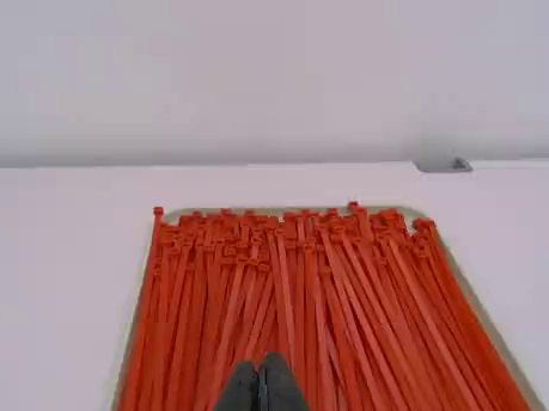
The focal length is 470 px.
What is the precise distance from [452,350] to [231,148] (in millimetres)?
356

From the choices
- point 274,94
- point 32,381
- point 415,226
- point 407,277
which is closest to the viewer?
point 32,381

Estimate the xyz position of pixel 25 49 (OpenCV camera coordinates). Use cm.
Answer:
(-27.0, -17.0, 49.7)

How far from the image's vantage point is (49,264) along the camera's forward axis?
0.391m

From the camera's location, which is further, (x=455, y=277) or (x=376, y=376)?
(x=455, y=277)

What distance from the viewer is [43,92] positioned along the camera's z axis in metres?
0.522

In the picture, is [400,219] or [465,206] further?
[465,206]

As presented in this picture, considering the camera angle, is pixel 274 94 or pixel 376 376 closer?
pixel 376 376

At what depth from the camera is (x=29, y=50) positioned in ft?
1.633

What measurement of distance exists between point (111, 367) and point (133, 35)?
1.164 ft

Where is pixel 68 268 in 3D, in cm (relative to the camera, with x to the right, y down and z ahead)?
(-17.5, 5.3, 38.9)

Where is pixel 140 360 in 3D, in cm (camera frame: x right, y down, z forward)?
(-8.8, 10.1, 30.0)

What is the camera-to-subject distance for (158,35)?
0.503m

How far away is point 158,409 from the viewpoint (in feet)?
0.894

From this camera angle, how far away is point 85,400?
0.928 ft

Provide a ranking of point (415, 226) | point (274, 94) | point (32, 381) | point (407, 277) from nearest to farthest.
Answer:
point (32, 381) → point (407, 277) → point (415, 226) → point (274, 94)

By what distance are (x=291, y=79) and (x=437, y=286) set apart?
0.290 m

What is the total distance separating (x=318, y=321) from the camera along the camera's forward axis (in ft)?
1.081

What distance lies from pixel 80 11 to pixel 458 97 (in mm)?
440

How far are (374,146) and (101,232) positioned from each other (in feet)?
1.134

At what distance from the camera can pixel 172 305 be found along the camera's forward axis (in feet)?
1.129

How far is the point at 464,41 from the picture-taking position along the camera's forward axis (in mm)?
536

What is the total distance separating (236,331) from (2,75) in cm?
40.5
